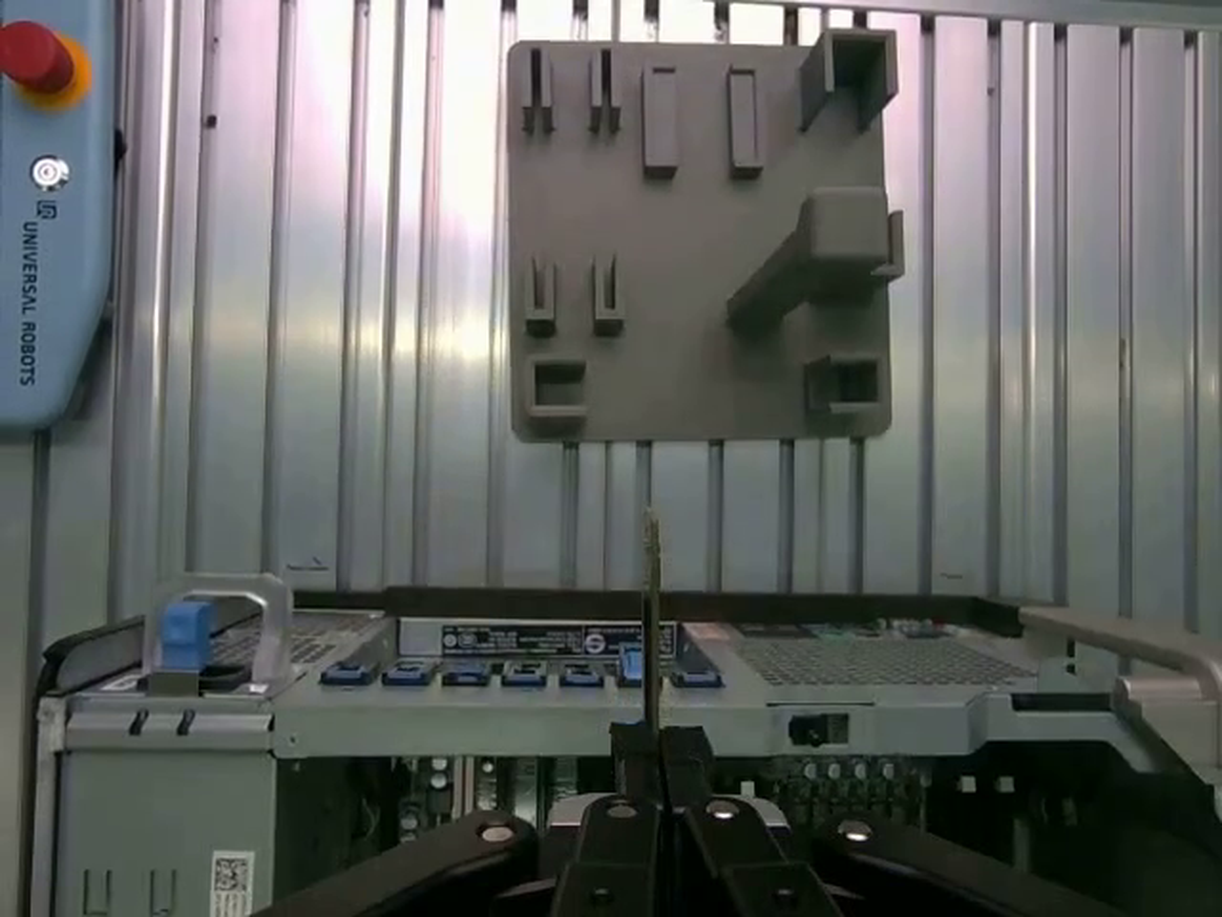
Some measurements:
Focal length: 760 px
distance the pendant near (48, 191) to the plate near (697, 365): 33.3 centimetres
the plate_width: 20.1 centimetres
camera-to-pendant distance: 36.3 centimetres
